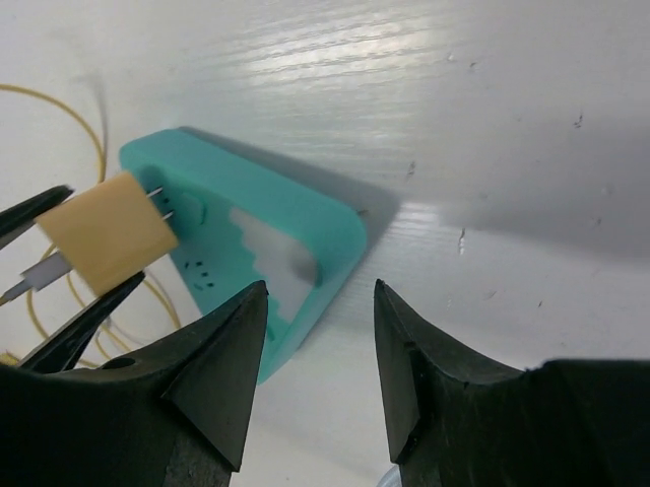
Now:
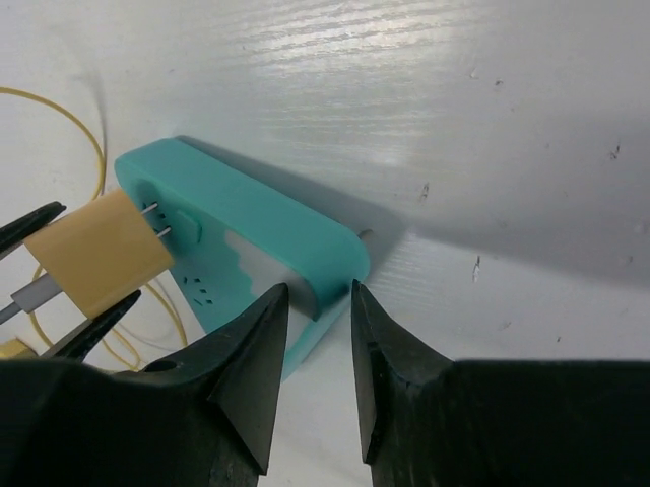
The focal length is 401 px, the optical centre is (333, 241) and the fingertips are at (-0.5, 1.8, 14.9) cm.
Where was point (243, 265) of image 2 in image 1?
[246, 242]
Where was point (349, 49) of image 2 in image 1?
[339, 40]
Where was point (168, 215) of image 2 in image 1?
[172, 199]
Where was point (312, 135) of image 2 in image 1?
[305, 122]
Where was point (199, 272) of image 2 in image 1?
[201, 254]
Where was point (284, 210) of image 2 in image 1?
[284, 188]
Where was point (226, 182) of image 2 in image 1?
[228, 165]
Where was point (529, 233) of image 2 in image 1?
[508, 204]
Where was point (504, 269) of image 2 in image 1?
[487, 240]
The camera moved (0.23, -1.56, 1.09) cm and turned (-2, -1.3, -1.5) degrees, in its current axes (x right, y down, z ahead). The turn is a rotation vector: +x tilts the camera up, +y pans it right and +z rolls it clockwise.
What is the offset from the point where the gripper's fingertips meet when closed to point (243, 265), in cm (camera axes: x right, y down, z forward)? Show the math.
Match in image 1: (246, 242)
Lens distortion: small
Without the rotation = (246, 242) rotated by (2, 1.3, 1.5) degrees = (256, 226)
Disparity in y = 226 - 265 = -39 px
Pixels from centre = 226 - 241 = -15 px
Depth = (focal length * move down - pixels from centre * move ahead) / disparity = (401 * (-1.56) - (-15) * 1.09) / (-39) = (-625.56 - (-16.35)) / (-39) = -609.21 / (-39) = 15.6 cm
Right of the camera = (x - centre x) * depth / focal length = (243 - 333) * 15.6 / 401 = -3.5 cm
Down from the camera = (y - centre y) * depth / focal length = (265 - 241) * 15.6 / 401 = 0.9 cm
From the fingertips = (right, down, depth) - fingertips = (-3.5, 0.9, 15.6) - (-0.5, 1.8, 14.9) = (-3.0, -0.9, 0.7) cm
Between the fingers? maybe
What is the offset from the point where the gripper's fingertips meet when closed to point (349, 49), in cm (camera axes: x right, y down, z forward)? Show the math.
Match in image 1: (339, 40)
Lens distortion: small
Without the rotation = (339, 40) rotated by (2, 1.3, 1.5) degrees = (354, 22)
Disparity in y = 22 - 49 = -27 px
Pixels from centre = 22 - 241 = -219 px
Depth = (focal length * move down - pixels from centre * move ahead) / disparity = (401 * (-1.56) - (-219) * 1.09) / (-27) = (-625.56 - (-238.71)) / (-27) = -386.85 / (-27) = 14.3 cm
Right of the camera = (x - centre x) * depth / focal length = (349 - 333) * 14.3 / 401 = 0.6 cm
Down from the camera = (y - centre y) * depth / focal length = (49 - 241) * 14.3 / 401 = -6.8 cm
From the fingertips = (right, down, depth) - fingertips = (0.6, -6.8, 14.3) - (-0.5, 1.8, 14.9) = (1.1, -8.6, -0.6) cm
Between the fingers? no
